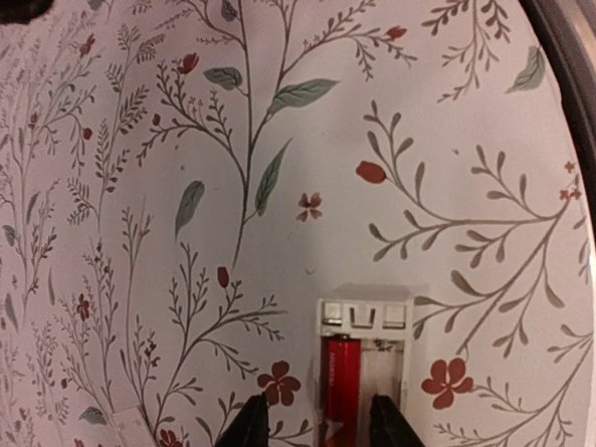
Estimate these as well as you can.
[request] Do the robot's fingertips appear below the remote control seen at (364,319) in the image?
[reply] yes
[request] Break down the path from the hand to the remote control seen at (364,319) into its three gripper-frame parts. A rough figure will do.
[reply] 0.02 meters to the right / 0.01 meters up / 0.03 meters forward
